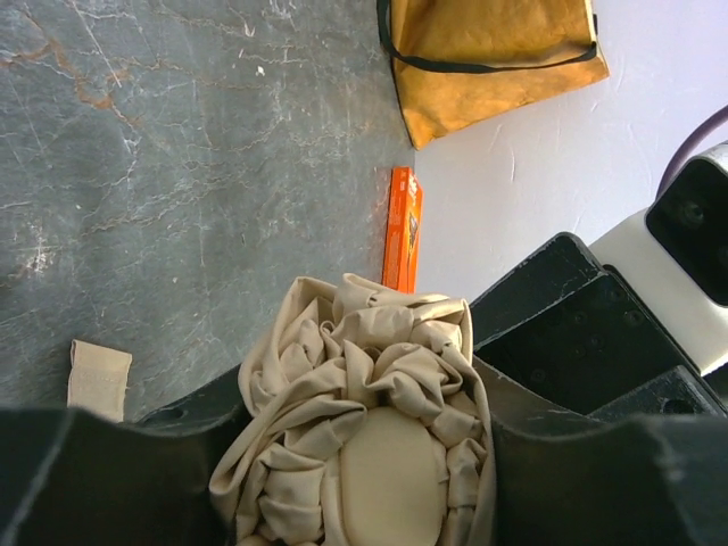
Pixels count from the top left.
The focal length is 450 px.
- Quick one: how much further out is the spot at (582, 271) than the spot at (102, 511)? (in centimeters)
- about 11.1 cm
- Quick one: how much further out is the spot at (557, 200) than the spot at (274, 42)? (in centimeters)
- about 43.6 cm
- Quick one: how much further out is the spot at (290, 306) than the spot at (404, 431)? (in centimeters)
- about 2.4 cm
